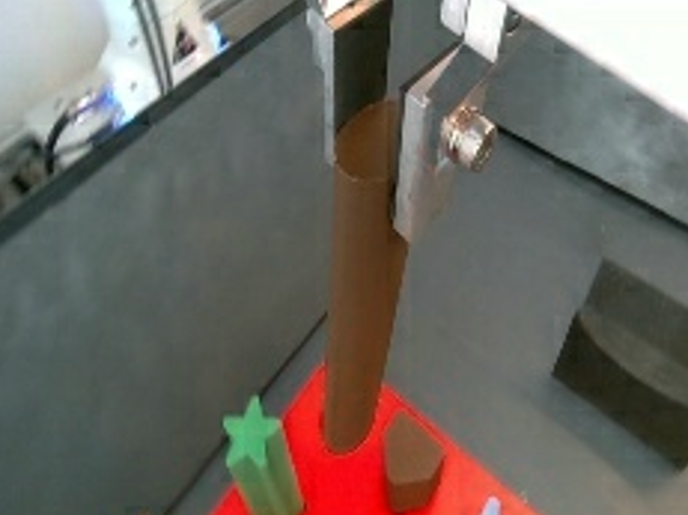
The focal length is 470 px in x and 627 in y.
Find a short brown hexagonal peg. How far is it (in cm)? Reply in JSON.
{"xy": [415, 456], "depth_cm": 31.5}
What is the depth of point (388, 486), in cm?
31.7
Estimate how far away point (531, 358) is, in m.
0.463
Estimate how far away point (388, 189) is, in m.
0.136
